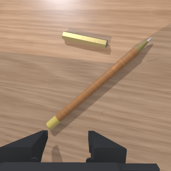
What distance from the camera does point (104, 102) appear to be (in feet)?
0.52

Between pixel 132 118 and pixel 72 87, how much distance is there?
0.212 ft

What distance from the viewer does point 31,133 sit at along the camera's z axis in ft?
0.55

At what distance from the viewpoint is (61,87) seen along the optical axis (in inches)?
6.60

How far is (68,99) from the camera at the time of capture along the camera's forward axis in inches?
6.47

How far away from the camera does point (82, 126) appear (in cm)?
15.8

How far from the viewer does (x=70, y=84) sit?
6.55 inches

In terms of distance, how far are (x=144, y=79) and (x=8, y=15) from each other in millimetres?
168

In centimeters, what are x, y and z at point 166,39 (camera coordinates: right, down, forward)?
(7.6, -4.4, 15.5)

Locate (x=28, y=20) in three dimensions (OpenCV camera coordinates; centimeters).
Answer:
(-6.5, -7.4, 18.7)

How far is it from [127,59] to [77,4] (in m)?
0.08

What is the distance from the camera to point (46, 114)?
0.546ft

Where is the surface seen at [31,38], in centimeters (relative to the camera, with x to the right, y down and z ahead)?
(-6.0, -5.2, 18.3)

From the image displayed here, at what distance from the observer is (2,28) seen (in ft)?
0.63

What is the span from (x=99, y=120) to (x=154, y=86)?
2.35 inches

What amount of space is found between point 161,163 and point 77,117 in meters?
0.08

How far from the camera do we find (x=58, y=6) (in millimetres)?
182

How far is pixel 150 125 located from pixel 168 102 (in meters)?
0.03
